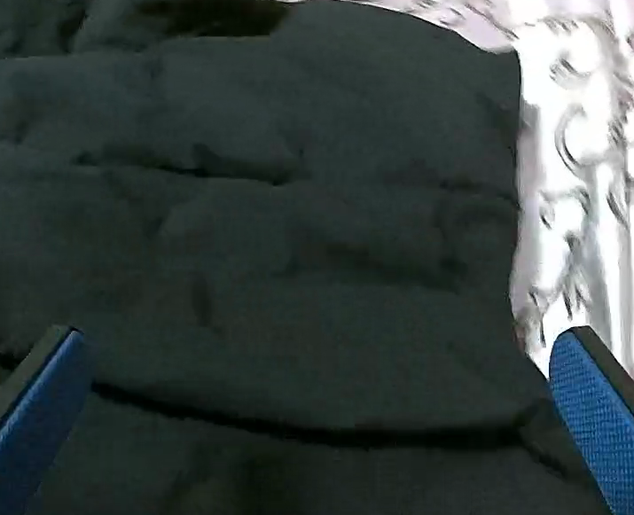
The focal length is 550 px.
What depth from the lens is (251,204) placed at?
19.2 centimetres

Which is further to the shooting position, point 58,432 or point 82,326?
point 82,326

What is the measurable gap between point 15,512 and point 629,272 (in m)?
0.228

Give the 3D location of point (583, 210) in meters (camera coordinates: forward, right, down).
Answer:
(0.239, 0.127, -0.019)

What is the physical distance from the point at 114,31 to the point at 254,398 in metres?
0.241

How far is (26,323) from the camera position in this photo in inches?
6.23

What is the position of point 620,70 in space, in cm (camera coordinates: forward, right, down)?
(28.7, 18.9, -10.9)

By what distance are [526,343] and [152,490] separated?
154 mm

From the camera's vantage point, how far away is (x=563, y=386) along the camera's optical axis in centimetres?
10.5

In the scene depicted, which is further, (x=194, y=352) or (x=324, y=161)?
(x=324, y=161)

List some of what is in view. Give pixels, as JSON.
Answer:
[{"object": "large black padded jacket", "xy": [242, 197]}]

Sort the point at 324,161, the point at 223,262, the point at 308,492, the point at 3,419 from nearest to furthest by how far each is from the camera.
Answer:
the point at 3,419
the point at 308,492
the point at 223,262
the point at 324,161

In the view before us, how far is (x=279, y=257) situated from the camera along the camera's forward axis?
0.581ft

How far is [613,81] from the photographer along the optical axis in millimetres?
279

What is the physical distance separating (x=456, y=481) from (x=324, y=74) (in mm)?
184

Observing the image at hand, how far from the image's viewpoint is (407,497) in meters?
0.148

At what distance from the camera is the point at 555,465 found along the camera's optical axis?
0.149 metres

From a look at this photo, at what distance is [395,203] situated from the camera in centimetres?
19.7
